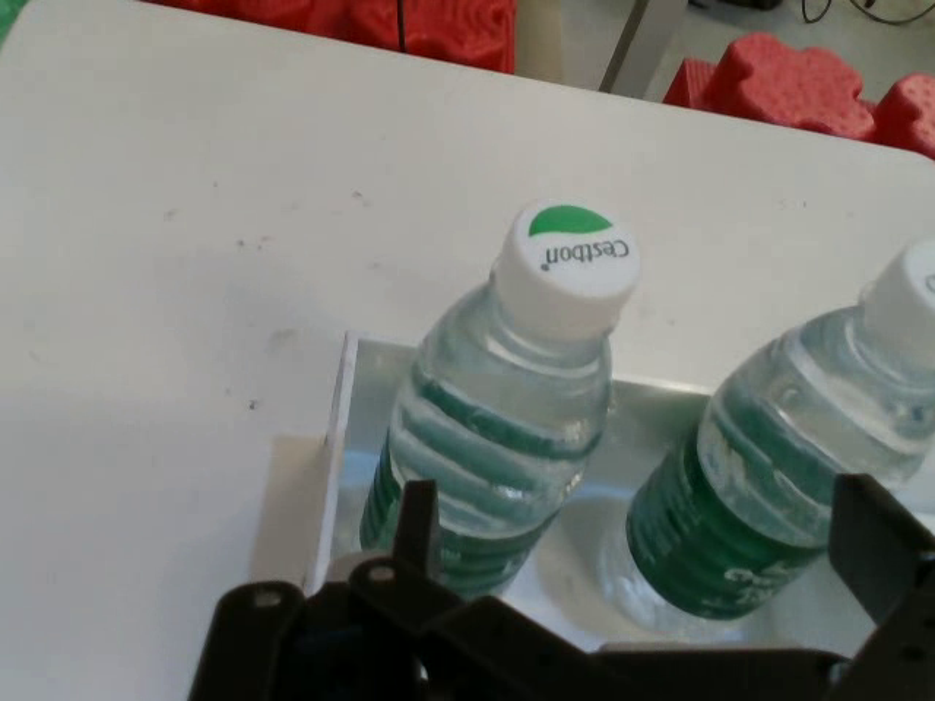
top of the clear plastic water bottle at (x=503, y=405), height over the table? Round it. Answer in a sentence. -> It reaches 8 in.
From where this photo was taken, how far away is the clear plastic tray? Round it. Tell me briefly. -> Estimated at 14 in.
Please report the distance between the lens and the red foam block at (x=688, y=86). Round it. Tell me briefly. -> Somewhere near 30 in.
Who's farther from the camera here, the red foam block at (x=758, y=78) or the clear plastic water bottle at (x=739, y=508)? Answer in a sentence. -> The red foam block lies farther out.
